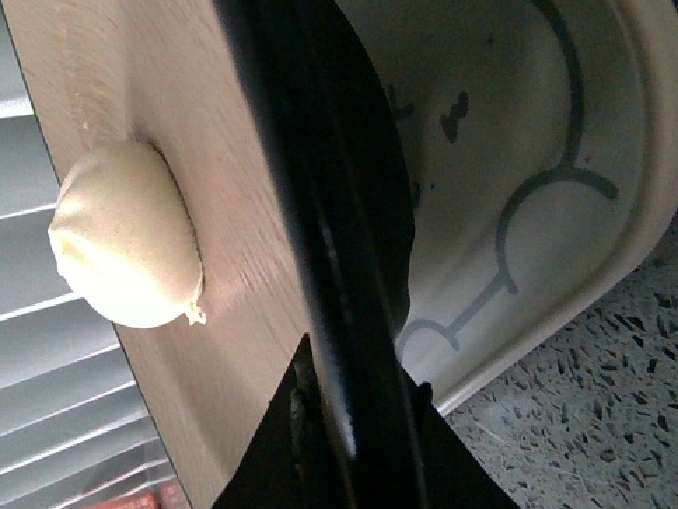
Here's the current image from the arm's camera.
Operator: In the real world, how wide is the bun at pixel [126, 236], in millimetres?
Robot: around 42 mm
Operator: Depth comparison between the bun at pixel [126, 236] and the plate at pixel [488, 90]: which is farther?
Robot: the bun
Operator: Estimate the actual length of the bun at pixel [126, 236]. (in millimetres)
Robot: around 59 mm
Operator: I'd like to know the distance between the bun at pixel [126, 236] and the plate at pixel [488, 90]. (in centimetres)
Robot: around 10.8 cm
